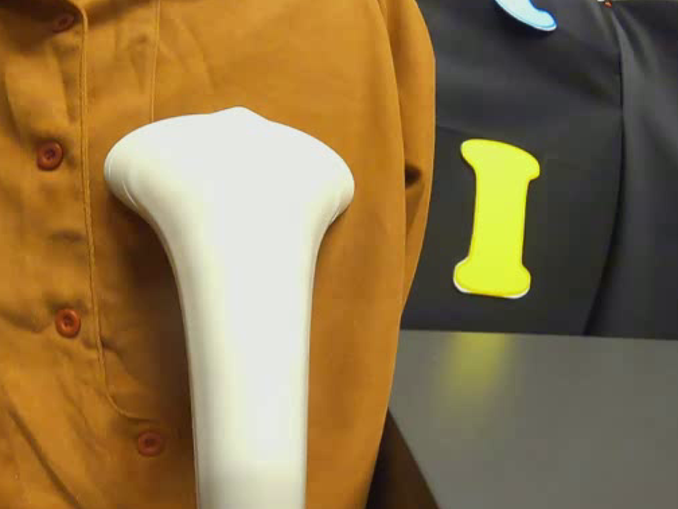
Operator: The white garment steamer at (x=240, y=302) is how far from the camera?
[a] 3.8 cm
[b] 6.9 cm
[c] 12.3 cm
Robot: c
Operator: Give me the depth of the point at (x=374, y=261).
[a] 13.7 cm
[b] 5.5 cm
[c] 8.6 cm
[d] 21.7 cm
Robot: d
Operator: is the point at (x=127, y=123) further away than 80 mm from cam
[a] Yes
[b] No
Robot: a
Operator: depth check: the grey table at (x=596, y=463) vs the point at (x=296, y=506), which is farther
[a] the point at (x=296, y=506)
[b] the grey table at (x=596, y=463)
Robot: b
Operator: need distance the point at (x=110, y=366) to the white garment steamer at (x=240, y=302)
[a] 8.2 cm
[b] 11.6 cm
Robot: b
